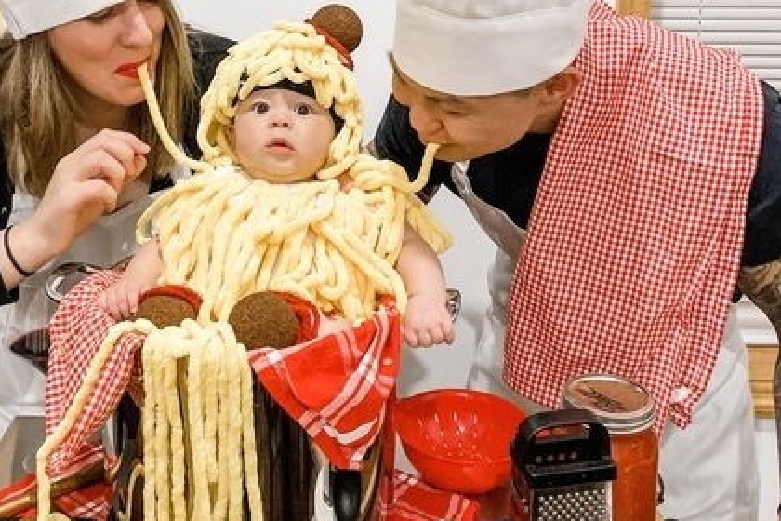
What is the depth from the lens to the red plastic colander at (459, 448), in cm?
107.6
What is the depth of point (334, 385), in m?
0.819
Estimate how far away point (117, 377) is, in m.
0.890
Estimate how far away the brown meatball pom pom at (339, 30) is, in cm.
109.3
